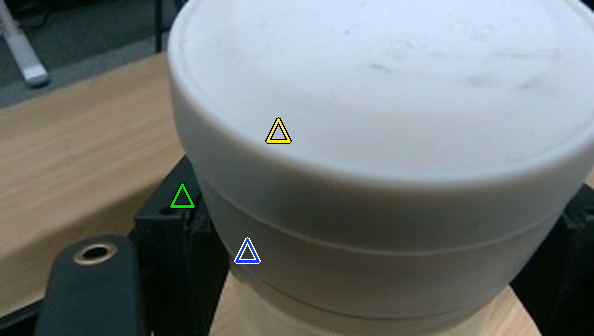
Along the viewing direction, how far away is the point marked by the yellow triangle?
approximately 5.4 cm
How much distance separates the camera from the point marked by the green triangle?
approximately 8.5 cm
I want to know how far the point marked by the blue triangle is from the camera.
approximately 6.9 cm
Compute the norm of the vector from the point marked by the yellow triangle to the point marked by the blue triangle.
approximately 2.3 cm
